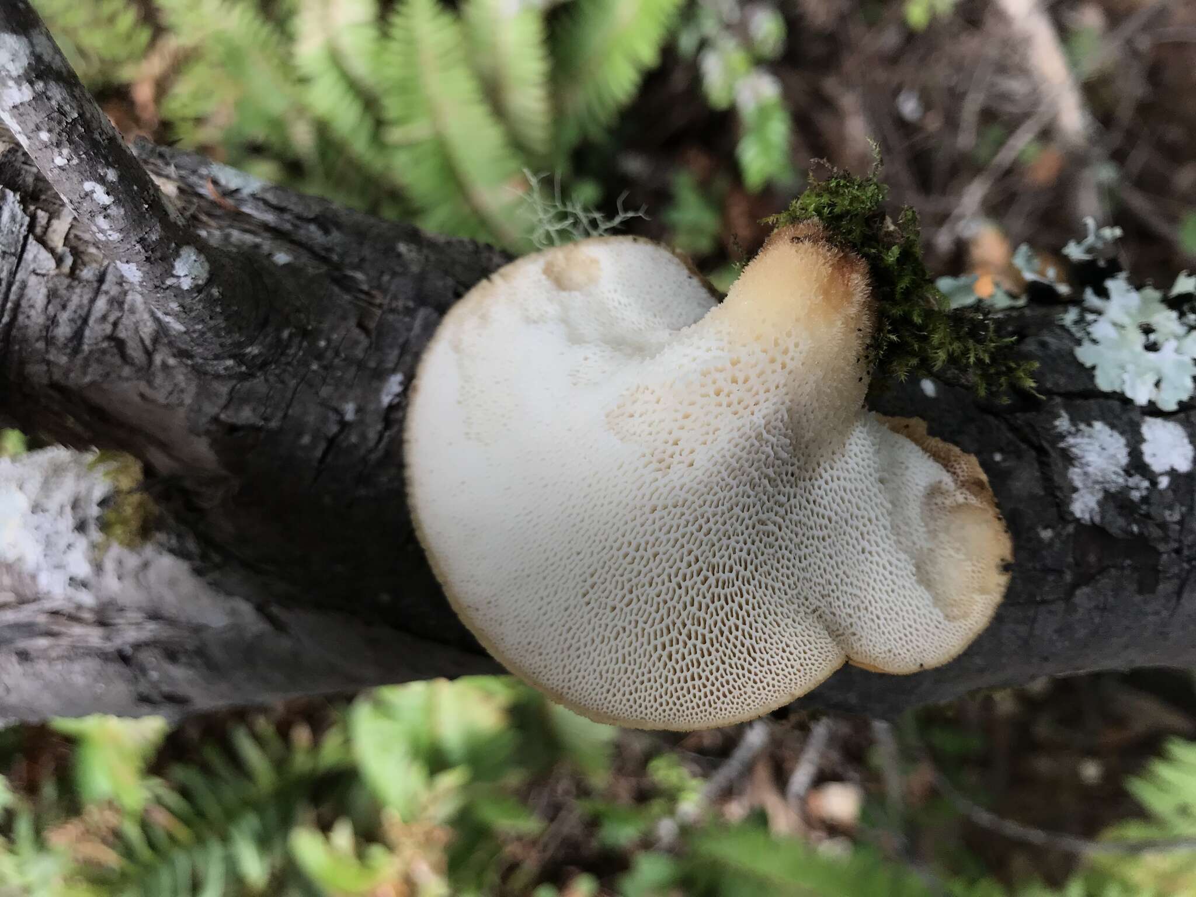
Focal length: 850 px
Taking depth into account, the tan mushroom cap @ (688, 487) and the moss clump @ (909, 292) are 37 mm apart.
The real width of the tan mushroom cap is roughly 84 mm.
From the viewpoint of this photo, the moss clump @ (909, 292) is 107 mm away.
In camera coordinates, the tan mushroom cap has a depth of 106 mm.
